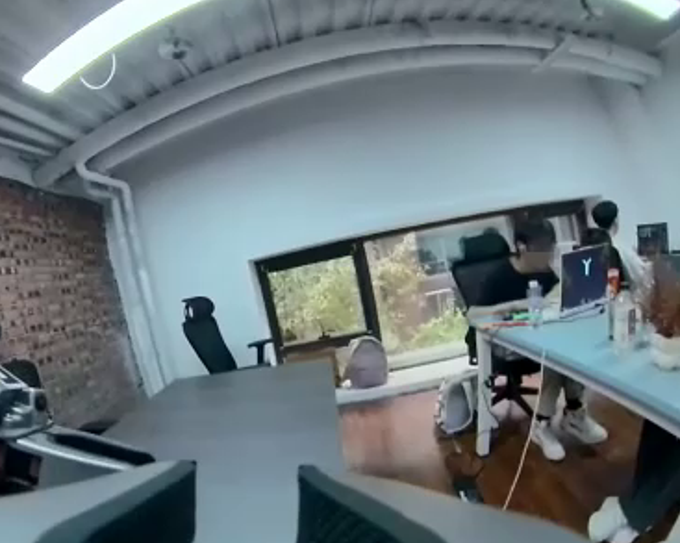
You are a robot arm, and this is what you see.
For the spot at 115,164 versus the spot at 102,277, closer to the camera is the spot at 115,164.
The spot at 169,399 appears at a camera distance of 3 feet.
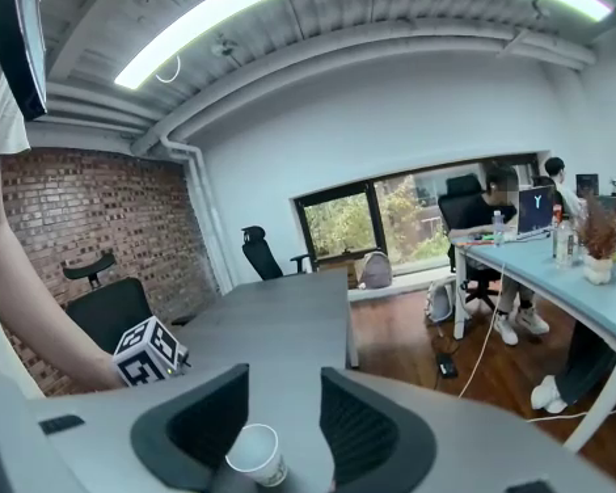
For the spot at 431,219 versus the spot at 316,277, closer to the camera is the spot at 316,277.
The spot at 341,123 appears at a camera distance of 6 feet.
